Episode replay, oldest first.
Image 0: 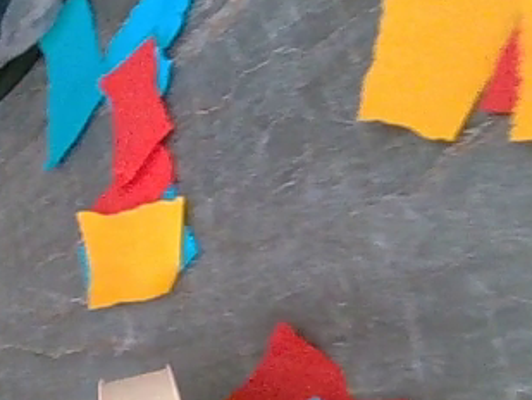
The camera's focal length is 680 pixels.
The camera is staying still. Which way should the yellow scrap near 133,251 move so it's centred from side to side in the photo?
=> right
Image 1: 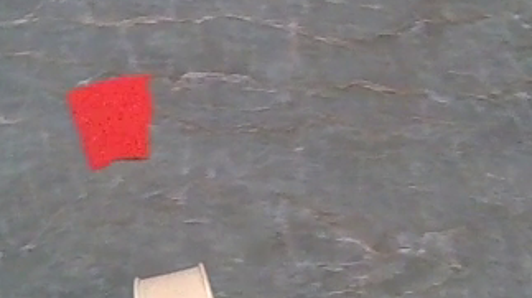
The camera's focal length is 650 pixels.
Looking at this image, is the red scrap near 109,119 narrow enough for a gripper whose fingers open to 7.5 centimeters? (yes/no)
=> yes
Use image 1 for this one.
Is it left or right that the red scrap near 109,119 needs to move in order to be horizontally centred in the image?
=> right
